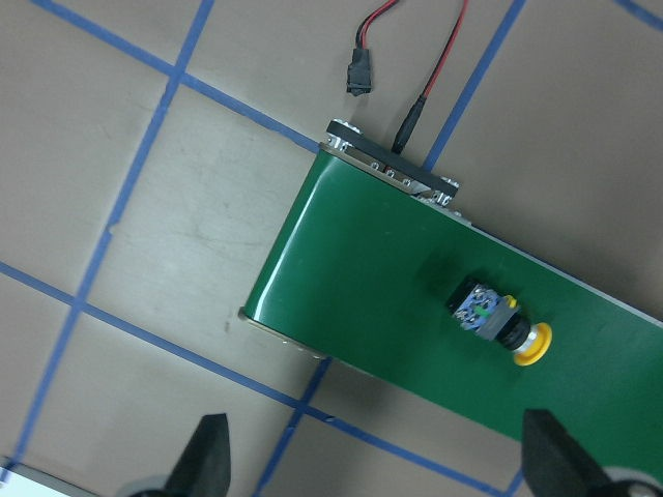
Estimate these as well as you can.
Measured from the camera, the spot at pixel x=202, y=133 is 440mm away.
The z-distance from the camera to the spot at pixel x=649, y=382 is 414mm.
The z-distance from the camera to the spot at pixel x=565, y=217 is 458mm.
